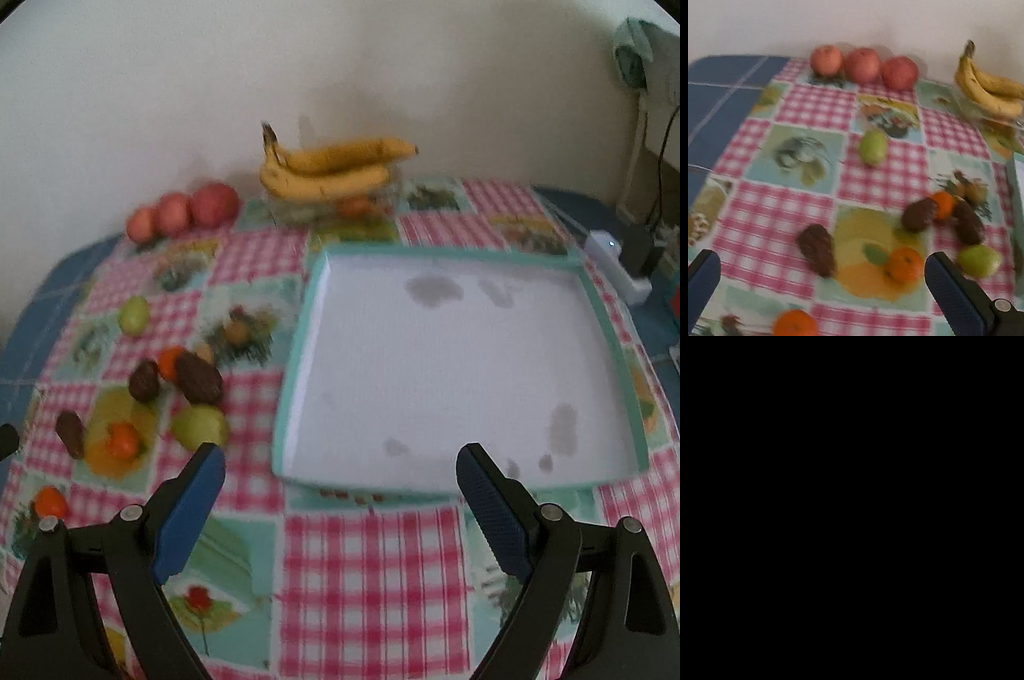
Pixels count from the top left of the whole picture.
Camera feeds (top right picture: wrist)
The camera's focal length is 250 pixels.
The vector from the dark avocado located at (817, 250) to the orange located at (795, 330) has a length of 7.8 centimetres.
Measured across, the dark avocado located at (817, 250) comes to 3.1 centimetres.
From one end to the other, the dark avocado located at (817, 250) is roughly 5.4 centimetres.
